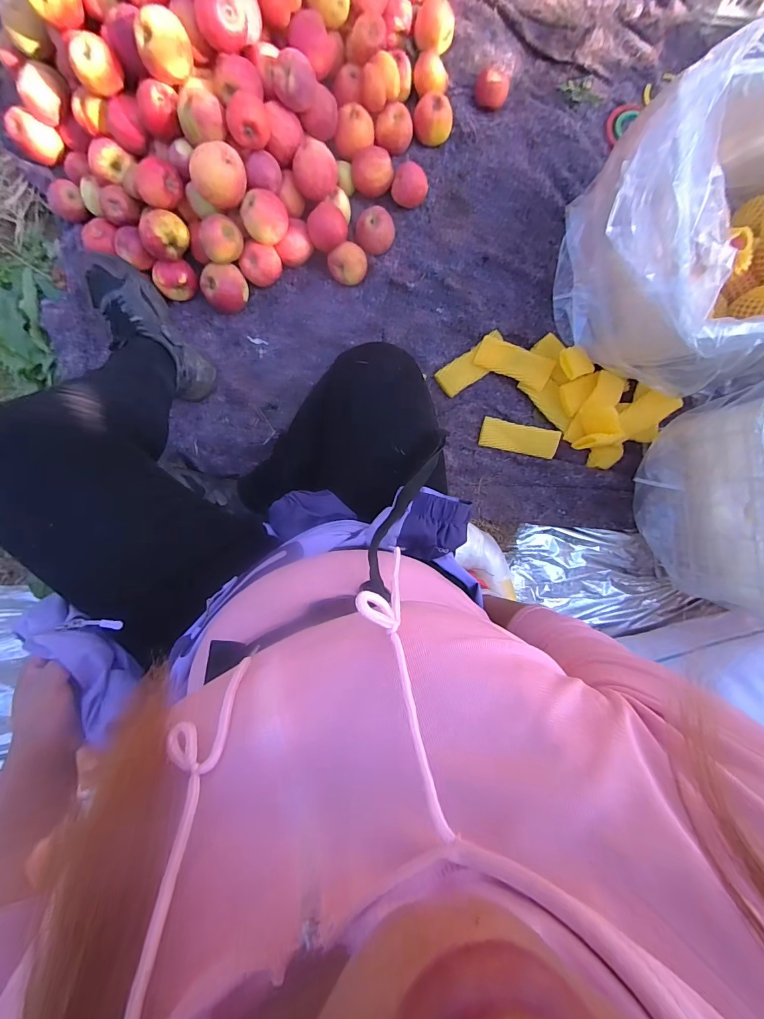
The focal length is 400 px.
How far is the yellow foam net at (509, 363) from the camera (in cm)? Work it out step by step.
Edge pixels: (476, 348), (549, 377)
True size ≈ 15.9 cm
Size in pixels = √((549 - 476)² + (377 - 348)²) = 79 px
Depth = focal length · true size / size in pixels = 400 · 15.9 / 79 = 80.5 cm
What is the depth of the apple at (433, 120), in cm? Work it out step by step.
Edge pixels: (433, 92), (433, 147)
True size ≈ 10.9 cm
Size in pixels = 147 - 92 = 55 px
Depth = focal length · true size / size in pixels = 400 · 10.9 / 55 = 79.3 cm
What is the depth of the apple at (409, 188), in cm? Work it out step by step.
Edge pixels: (409, 160), (409, 209)
True size ≈ 9.8 cm
Size in pixels = 209 - 160 = 49 px
Depth = focal length · true size / size in pixels = 400 · 9.8 / 49 = 80.0 cm
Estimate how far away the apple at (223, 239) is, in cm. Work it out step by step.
Edge pixels: (220, 213), (220, 264)
True size ≈ 9.2 cm
Size in pixels = 264 - 213 = 51 px
Depth = focal length · true size / size in pixels = 400 · 9.2 / 51 = 72.2 cm
